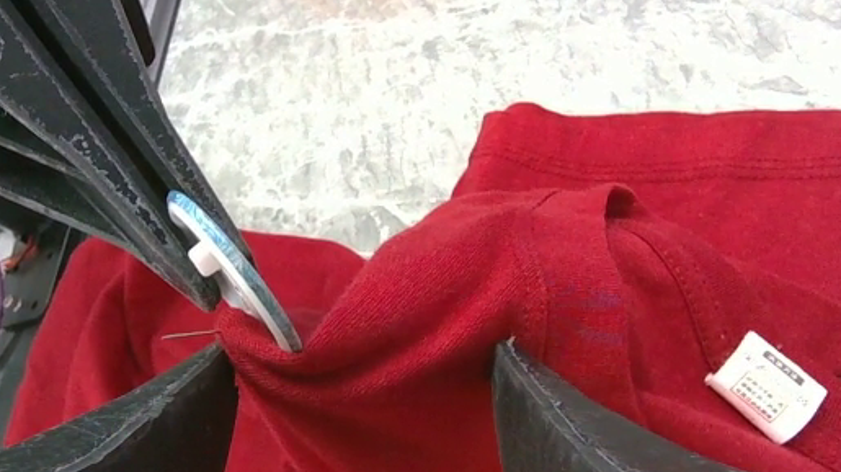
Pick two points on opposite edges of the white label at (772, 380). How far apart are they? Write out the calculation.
Real span ≈ 2.0 cm
Edges: (743, 415), (790, 361)
Apparent span = √((790 − 743)² + (415 − 361)²) = 72 px
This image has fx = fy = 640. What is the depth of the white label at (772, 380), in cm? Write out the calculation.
Depth = focal length × real span / apparent span = 640 × 2.0 / 72 = 17.8 cm
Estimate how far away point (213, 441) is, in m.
0.13
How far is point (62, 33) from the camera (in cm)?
12.4
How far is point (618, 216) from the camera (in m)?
0.20
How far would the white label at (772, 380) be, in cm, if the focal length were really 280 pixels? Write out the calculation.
Depth = focal length × real span / apparent span = 280 × 2.0 / 72 = 7.8 cm
